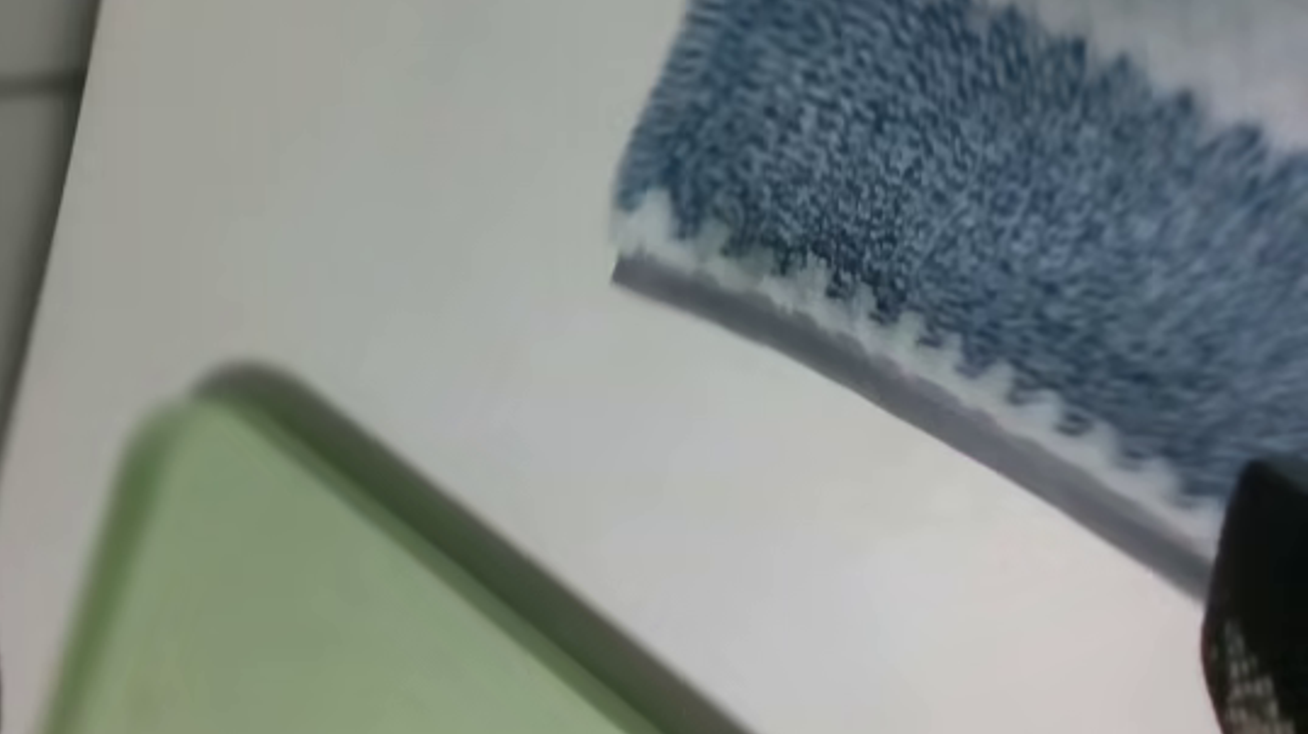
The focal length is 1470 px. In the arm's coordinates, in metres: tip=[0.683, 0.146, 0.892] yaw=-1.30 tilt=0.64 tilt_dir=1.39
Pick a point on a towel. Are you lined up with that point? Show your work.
Towel: pixel (971, 139)
Spot straight below the gripper: (985, 350)
Offset right in the picture ≈ -0.003 m
Offset up in the picture ≈ 0.030 m
Picture right, in the arm's axes = (cos(yaw), sin(yaw)) = (cos(-1.30), sin(-1.30)) = (0.267, -0.964)
Picture up, in the arm's axes = (-sin(yaw), cos(yaw)) = (0.964, 0.267)
Move = offset right * picture right + offset up * picture up = -0.003 * (0.267, -0.964) + 0.030 * (0.964, 0.267) = (0.028, 0.011) m
Goal = tip + move = (0.683, 0.146) + (0.028, 0.011) = (0.711, 0.157) m
Distance to move = sqrt(0.028^2 + 0.011^2) = 0.030 m
Lined up (within 0.02 m)? 0.030 >= 0.02, so no
